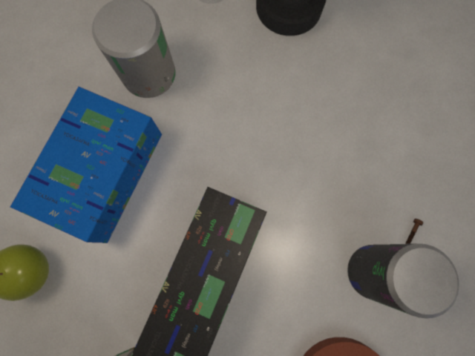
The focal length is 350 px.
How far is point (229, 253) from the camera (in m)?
0.37
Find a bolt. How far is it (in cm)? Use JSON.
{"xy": [414, 230], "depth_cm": 43.8}
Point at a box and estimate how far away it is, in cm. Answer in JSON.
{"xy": [89, 167], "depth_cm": 39.1}
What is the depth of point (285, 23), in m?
0.47
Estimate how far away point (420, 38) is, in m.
0.50
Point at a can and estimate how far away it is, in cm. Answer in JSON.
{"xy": [135, 46], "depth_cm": 37.2}
